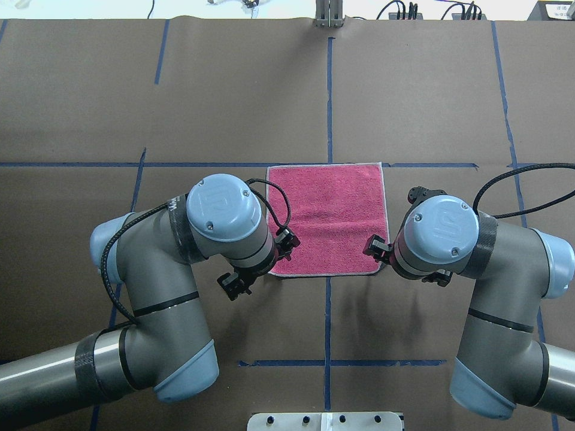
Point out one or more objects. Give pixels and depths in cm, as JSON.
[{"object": "aluminium frame post", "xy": [328, 13], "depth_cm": 98.9}, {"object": "black tray under cup", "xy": [544, 11], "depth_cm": 110.2}]
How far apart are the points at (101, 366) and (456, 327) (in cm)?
58.0
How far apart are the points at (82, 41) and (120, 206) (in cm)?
46.5
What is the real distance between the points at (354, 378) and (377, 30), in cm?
80.0
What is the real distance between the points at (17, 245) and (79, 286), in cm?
16.0
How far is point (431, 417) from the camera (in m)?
0.727
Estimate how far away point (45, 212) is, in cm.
85.3
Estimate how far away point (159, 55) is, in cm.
99.2
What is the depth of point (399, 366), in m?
0.757
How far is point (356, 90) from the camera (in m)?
0.970
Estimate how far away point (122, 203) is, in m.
0.861
